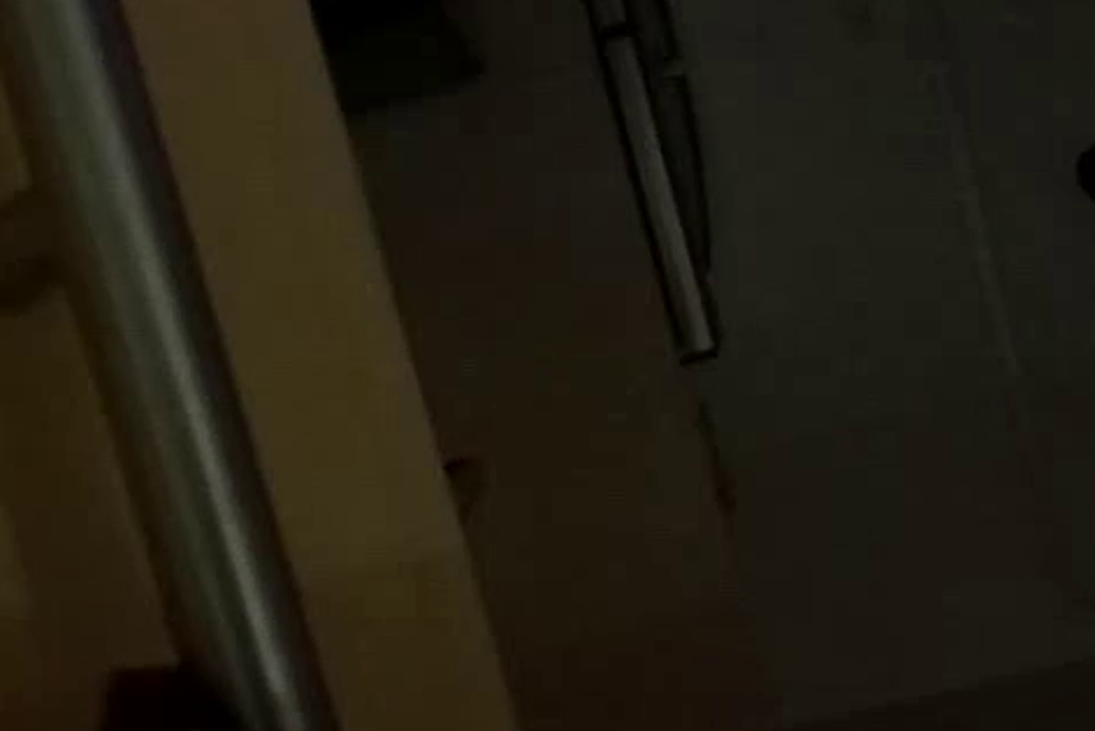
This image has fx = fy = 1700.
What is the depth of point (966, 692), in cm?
323.4
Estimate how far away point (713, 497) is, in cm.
256.4
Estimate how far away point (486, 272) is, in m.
2.533
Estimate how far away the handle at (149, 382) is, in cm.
15.0
